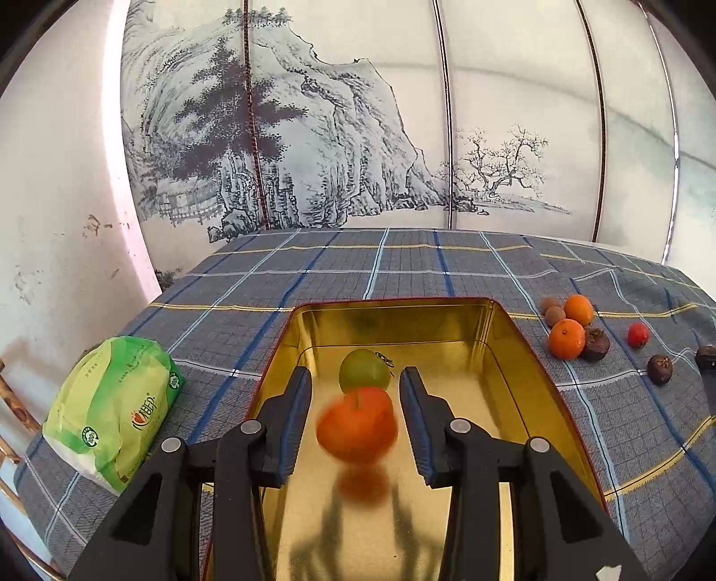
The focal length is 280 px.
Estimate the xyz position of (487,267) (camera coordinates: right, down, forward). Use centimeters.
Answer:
(20.5, -5.6, 39.4)

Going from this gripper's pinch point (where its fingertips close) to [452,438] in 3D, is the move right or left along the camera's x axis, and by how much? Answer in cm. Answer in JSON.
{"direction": "right", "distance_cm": 2.9}

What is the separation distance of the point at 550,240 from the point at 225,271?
69.4 centimetres

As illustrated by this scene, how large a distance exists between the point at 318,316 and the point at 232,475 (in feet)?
0.61

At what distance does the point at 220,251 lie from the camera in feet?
1.86

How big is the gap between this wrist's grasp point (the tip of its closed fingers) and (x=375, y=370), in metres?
0.06

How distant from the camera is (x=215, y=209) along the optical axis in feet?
2.25

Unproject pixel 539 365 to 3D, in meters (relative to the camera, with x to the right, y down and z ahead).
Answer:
(0.119, 0.040, 0.147)

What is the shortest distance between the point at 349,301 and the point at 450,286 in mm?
175

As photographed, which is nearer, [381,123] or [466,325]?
[466,325]

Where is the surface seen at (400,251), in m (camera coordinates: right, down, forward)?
(0.077, -0.090, 0.468)

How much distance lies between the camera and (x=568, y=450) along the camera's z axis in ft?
0.33

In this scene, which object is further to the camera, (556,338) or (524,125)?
(524,125)

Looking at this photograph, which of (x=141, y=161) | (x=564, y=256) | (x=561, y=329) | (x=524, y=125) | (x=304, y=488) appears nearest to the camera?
(x=304, y=488)

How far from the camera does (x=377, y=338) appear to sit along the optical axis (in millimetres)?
251

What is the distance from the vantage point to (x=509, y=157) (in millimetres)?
569

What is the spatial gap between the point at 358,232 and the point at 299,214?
0.22 meters

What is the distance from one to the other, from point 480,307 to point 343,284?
0.20m

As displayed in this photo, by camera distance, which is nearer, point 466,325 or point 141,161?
point 466,325

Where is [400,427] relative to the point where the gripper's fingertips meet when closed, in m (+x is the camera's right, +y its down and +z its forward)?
(0.031, 0.053, 0.048)

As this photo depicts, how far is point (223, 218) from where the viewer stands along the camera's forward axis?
27.68 inches

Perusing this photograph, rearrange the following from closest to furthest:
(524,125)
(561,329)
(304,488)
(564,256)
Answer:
(304,488) < (561,329) < (564,256) < (524,125)

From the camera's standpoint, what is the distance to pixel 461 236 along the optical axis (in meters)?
0.53

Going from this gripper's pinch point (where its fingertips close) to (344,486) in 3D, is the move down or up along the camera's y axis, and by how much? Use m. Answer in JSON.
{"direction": "down", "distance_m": 0.076}

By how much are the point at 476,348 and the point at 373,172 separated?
550mm

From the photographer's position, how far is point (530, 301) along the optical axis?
0.30m

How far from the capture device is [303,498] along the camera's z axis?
0.438 feet
